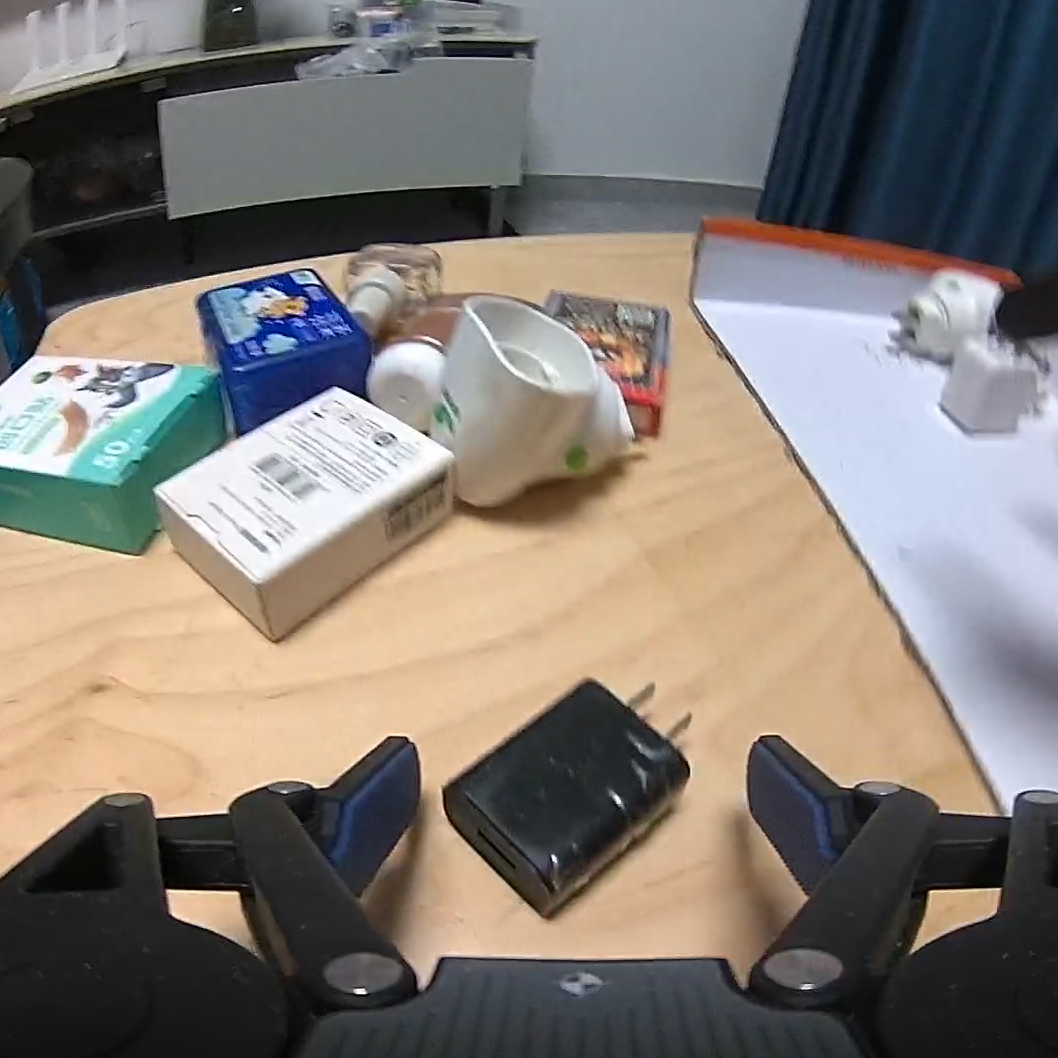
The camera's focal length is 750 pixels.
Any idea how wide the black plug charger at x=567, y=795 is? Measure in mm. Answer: 47 millimeters
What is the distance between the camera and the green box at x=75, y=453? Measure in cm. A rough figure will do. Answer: 19 centimeters
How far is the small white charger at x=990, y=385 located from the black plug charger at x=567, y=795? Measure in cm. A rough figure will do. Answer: 28 centimeters
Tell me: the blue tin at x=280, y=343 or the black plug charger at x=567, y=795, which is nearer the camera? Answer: the black plug charger
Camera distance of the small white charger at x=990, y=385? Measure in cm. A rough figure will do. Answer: 30 centimeters
